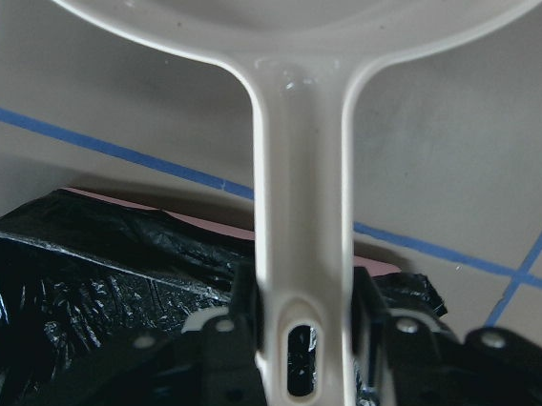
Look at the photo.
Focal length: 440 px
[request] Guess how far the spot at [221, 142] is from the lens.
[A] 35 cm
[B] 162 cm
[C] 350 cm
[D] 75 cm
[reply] A
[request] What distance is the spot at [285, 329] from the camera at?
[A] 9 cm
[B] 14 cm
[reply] B
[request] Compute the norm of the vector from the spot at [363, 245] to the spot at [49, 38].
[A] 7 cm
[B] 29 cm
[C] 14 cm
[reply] B
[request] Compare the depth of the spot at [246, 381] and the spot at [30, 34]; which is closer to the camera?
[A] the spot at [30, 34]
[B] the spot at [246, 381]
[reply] B
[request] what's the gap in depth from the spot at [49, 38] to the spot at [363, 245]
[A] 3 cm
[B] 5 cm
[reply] B
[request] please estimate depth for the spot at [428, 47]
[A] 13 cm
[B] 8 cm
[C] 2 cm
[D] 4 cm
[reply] A
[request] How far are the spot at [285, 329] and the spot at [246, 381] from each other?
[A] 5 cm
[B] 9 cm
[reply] A
